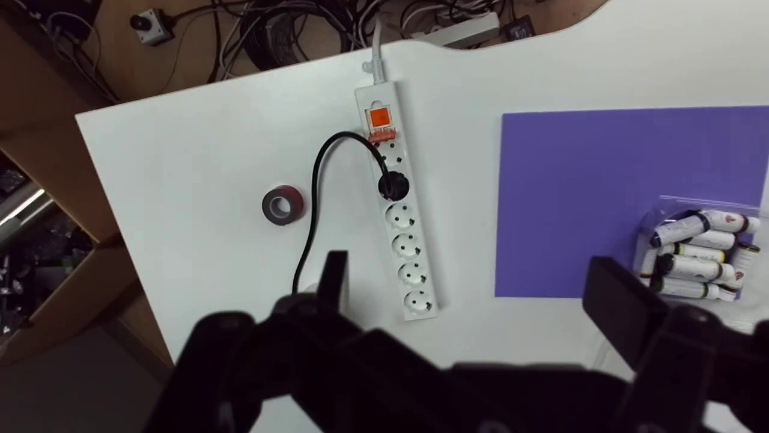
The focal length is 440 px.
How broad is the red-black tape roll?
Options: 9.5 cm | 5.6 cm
5.6 cm
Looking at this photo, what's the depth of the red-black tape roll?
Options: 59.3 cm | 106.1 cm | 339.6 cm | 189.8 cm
59.3 cm
